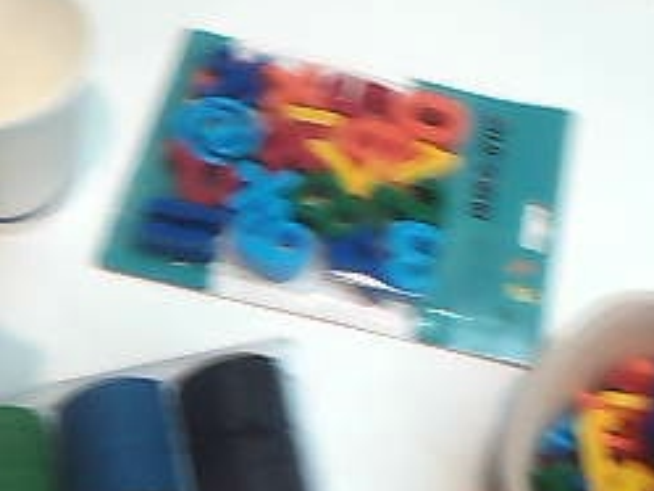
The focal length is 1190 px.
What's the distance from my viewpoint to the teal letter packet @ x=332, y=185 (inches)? Approximately 19.1in.
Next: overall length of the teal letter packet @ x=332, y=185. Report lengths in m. It measures roughly 0.174m.
